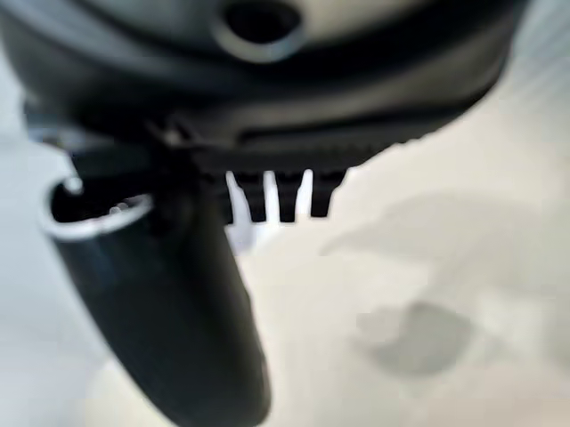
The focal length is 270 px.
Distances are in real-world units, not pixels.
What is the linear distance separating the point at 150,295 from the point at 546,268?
0.17 meters

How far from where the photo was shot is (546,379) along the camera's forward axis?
0.13 m

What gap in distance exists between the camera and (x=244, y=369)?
0.228ft

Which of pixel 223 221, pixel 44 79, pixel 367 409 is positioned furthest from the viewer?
pixel 367 409

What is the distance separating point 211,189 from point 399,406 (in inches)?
7.92

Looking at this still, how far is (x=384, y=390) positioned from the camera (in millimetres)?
191

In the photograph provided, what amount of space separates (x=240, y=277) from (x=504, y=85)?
0.20 m

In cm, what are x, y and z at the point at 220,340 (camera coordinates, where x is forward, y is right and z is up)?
(6.2, -1.5, -2.7)

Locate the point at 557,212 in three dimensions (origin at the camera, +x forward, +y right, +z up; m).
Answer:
(0.130, 0.133, 0.005)

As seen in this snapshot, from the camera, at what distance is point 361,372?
0.20m

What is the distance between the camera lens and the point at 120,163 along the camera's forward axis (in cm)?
5.4

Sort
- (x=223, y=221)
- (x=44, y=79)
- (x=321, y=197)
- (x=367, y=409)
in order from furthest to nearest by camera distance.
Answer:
(x=367, y=409), (x=321, y=197), (x=223, y=221), (x=44, y=79)

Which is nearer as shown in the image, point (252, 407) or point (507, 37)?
point (507, 37)

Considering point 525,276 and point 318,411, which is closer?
point 525,276

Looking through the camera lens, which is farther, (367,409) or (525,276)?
(367,409)

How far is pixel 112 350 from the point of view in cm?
5.7

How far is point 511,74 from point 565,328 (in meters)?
0.15

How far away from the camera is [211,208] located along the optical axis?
0.06 metres

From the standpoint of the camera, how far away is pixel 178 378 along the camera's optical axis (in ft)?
0.20

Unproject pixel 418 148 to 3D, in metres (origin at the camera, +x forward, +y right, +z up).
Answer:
(0.211, 0.105, 0.058)

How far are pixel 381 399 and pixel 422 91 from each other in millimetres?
211

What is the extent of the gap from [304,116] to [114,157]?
3.8cm

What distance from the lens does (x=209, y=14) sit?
41 mm
